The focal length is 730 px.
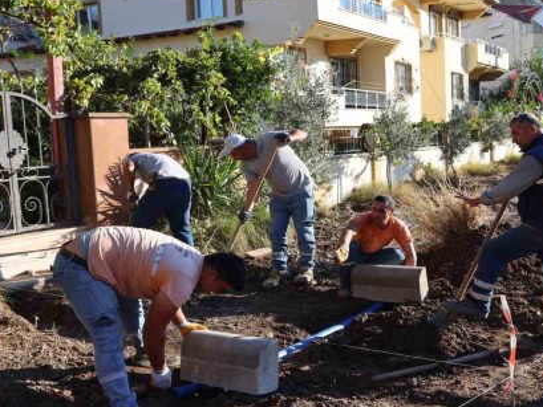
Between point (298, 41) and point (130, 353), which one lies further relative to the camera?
point (298, 41)

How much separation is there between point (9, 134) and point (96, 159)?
101 centimetres

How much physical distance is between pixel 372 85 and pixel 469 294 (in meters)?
18.6

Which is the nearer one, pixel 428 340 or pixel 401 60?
pixel 428 340

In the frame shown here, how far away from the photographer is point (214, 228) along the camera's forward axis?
9322 millimetres

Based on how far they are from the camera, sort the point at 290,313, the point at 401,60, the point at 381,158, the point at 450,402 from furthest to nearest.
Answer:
the point at 401,60 → the point at 381,158 → the point at 290,313 → the point at 450,402

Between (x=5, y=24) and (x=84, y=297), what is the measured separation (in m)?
6.39

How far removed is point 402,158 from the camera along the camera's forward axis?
16.0 m

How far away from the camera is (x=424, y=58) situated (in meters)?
28.5

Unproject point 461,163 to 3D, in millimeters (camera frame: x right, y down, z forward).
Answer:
(5489, -1152, 20695)

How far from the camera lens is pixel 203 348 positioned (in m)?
4.49

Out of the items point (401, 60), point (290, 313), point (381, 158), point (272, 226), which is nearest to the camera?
point (290, 313)

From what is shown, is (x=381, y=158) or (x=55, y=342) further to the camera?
(x=381, y=158)

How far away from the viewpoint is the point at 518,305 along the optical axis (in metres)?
6.43

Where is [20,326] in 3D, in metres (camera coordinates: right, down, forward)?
(-2.02, 1.00, 6.05)

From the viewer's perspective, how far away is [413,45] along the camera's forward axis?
25.4 meters

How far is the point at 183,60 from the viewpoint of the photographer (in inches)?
422

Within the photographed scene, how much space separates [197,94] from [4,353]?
6.07 meters

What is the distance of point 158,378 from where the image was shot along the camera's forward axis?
4436 mm

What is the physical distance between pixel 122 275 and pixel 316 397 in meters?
1.38

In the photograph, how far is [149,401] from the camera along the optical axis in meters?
4.51

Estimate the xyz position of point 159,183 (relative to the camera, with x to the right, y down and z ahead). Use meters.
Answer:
(-1.05, -0.19, 6.98)

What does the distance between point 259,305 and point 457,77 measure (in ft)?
85.4
